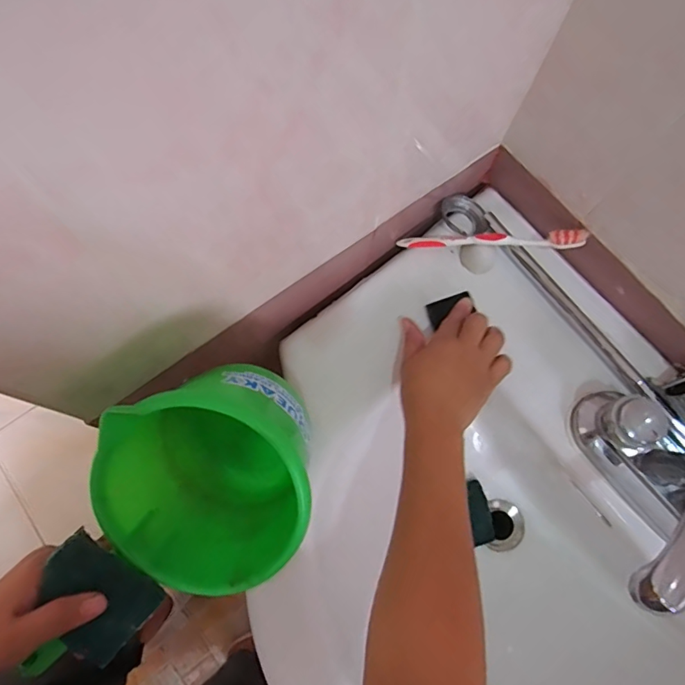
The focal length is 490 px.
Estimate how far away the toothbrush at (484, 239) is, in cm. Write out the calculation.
Edge pixels: (396, 245), (588, 238)
True size across the line of sight ~ 19.2 cm
Apparent size = sqrt((588 - 396)**2 + (245 - 238)**2) = 192 px
Distance = focal length * true size / apparent size = 490 * 19.2 / 192 = 49.0 cm
